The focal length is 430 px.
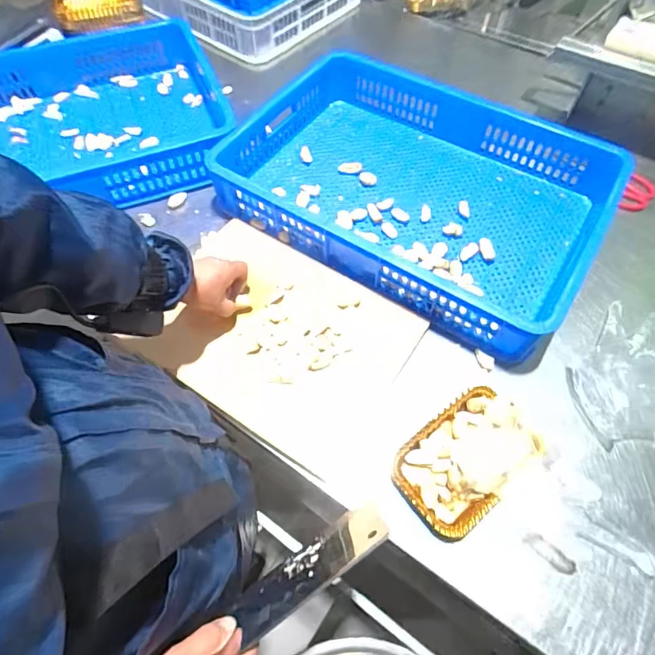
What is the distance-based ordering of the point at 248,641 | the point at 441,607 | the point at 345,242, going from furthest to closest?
the point at 441,607 → the point at 345,242 → the point at 248,641

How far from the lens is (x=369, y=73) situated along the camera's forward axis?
831 millimetres

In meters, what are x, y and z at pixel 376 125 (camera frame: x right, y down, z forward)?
(0.099, -0.411, 0.887)

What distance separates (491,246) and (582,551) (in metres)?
0.44

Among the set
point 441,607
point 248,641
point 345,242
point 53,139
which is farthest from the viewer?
point 441,607

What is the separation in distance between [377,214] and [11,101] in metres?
0.82

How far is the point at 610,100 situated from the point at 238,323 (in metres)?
0.82

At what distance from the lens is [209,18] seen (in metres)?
1.01

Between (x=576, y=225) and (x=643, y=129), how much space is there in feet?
1.04

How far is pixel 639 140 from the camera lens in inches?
34.33

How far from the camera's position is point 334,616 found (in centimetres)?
66.2

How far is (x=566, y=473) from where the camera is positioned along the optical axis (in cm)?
51.4

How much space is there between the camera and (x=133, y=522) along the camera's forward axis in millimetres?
309

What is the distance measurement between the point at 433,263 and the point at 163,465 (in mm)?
498

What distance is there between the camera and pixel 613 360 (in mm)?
621

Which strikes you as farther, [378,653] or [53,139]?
[53,139]

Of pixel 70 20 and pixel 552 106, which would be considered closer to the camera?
pixel 552 106

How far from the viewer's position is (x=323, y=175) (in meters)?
0.82

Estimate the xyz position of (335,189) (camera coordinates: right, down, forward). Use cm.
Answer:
(1.5, -25.5, 80.0)

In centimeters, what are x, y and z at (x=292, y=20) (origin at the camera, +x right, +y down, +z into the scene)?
(-8.0, -71.1, 100.7)

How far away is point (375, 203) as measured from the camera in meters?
0.77

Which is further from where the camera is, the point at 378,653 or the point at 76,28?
the point at 76,28

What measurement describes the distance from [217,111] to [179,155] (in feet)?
0.70
